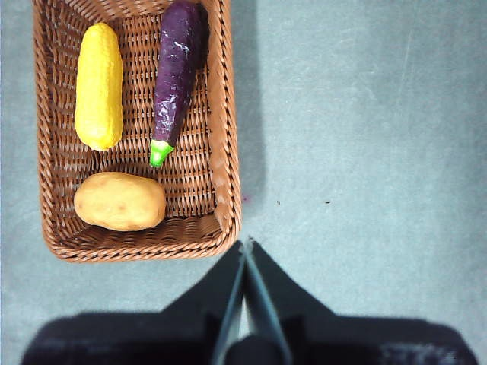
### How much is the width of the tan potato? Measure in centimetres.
roughly 5.6 cm

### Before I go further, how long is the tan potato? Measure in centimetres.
roughly 8.6 cm

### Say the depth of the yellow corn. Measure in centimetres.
roughly 34.1 cm

